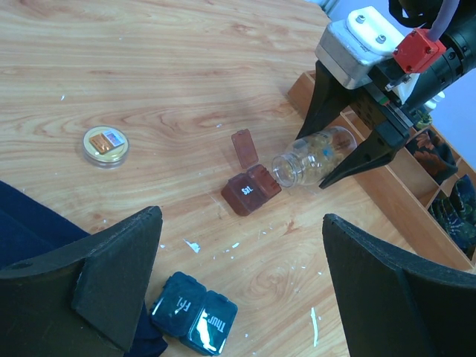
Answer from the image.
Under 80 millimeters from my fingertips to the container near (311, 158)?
No

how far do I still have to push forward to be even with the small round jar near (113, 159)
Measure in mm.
94

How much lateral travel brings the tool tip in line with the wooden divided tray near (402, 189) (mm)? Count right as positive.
212

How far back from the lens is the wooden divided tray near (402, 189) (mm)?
387

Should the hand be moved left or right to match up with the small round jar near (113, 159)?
left

